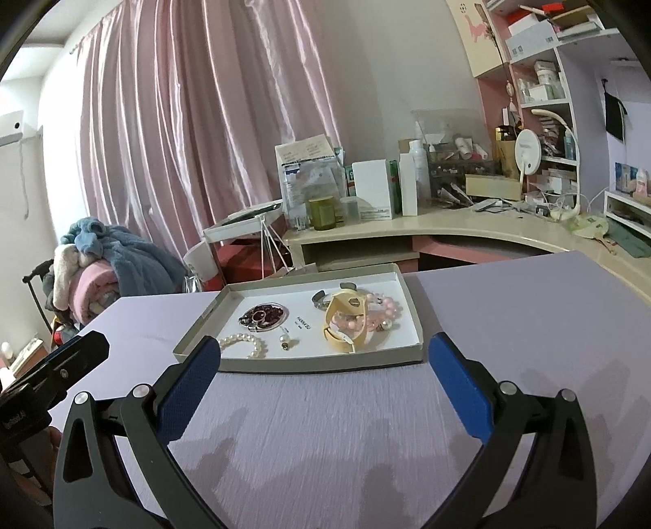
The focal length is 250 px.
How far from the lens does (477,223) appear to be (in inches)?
23.81

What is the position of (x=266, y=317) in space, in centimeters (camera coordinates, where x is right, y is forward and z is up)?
(-8.5, 35.5, -7.7)

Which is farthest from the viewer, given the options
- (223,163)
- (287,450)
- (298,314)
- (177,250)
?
(177,250)

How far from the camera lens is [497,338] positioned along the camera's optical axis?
22.3 centimetres

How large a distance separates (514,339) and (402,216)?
610mm

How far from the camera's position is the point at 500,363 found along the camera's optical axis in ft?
0.628

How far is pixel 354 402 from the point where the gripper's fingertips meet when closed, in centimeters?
11.7

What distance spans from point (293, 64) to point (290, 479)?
124.5cm

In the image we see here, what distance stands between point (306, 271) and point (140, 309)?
1.517 ft

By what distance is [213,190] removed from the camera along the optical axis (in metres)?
1.017

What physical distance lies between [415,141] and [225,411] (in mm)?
977

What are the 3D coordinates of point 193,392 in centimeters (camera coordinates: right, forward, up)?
(-5.0, 7.7, -4.8)

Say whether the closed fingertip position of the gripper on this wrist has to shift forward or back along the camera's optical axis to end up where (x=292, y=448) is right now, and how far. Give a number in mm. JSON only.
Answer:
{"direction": "forward", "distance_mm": 36}

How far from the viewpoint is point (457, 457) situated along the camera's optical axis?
0.125m

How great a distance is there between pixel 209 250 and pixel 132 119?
3.436 ft

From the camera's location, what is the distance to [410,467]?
0.131 meters

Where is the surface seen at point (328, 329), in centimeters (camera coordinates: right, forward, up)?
(0.4, 27.1, -7.2)

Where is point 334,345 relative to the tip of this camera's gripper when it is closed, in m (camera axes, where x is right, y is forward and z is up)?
(0.009, 0.139, -0.053)

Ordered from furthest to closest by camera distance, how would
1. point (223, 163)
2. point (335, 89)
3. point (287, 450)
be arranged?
1. point (223, 163)
2. point (335, 89)
3. point (287, 450)

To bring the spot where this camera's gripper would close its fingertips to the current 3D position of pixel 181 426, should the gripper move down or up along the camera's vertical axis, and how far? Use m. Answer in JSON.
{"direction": "down", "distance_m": 0.020}

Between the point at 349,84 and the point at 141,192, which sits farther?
the point at 141,192

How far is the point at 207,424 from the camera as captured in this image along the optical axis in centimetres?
19.2

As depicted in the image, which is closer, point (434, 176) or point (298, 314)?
point (298, 314)

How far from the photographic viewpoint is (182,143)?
2.886 feet

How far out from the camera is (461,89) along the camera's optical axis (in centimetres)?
80.9

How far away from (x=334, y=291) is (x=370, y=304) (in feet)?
0.235

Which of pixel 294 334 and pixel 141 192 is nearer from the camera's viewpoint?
pixel 294 334
